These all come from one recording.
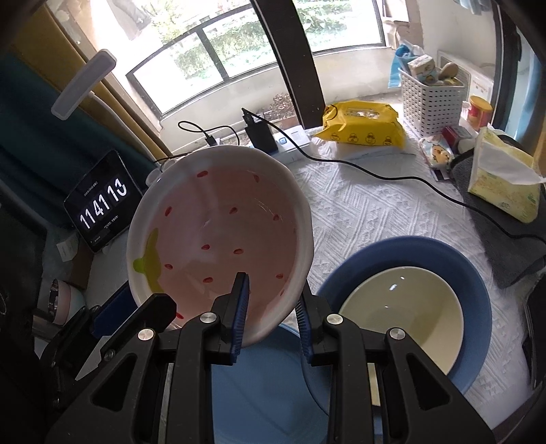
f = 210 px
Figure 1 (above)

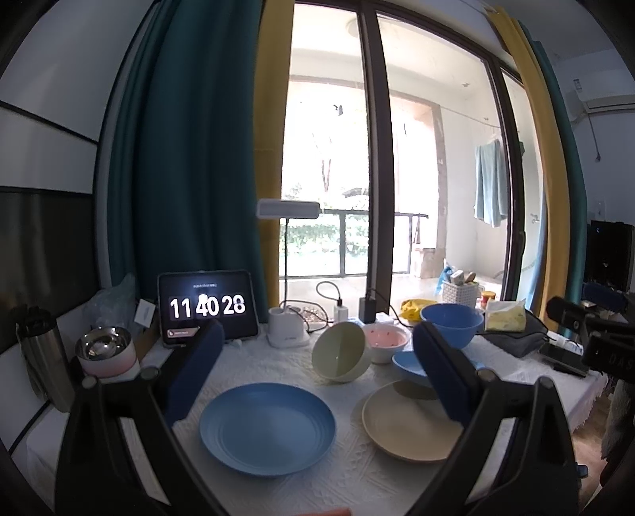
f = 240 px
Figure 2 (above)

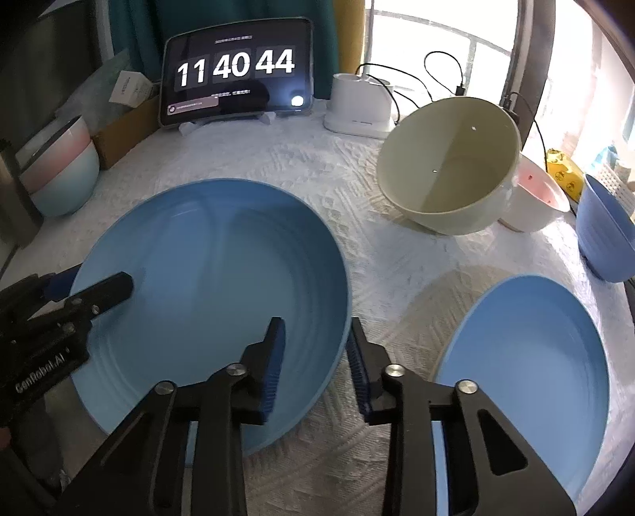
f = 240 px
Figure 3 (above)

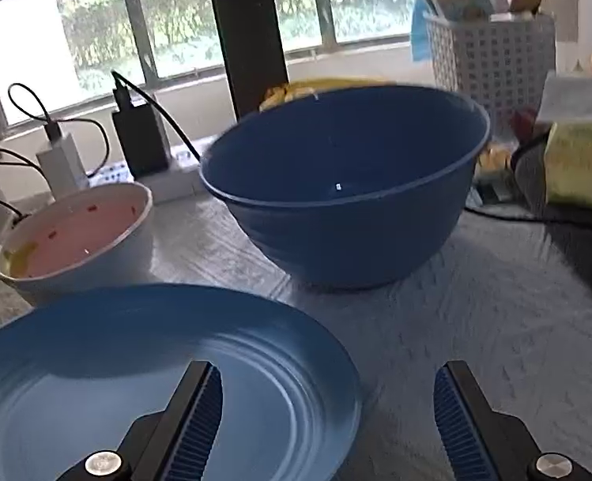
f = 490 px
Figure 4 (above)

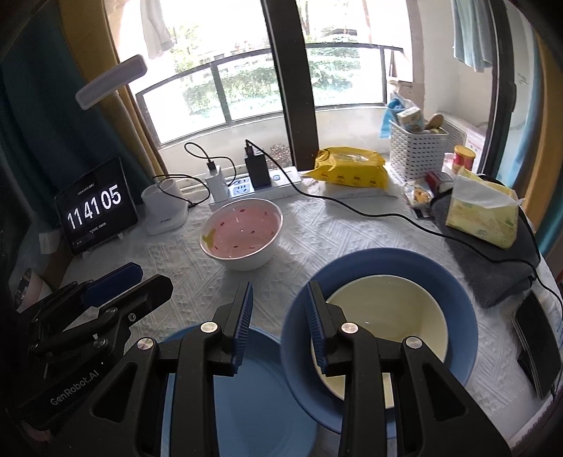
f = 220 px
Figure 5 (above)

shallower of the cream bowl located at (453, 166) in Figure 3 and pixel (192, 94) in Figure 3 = cream bowl located at (453, 166) in Figure 3
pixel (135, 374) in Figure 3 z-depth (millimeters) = 106
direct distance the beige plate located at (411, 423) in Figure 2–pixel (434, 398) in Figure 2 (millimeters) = 73
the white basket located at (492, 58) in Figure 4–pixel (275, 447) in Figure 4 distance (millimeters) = 331
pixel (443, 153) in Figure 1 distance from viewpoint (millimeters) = 228
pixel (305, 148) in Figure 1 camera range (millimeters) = 346
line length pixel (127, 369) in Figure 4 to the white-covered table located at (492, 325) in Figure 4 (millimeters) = 190
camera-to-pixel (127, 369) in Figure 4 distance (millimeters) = 238
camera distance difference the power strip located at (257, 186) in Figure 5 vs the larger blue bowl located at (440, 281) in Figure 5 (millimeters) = 254
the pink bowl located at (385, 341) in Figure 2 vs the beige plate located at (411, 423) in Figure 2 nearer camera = beige plate
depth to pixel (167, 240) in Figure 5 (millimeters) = 386
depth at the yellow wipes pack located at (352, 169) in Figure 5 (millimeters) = 345
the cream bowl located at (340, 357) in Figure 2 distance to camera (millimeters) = 469
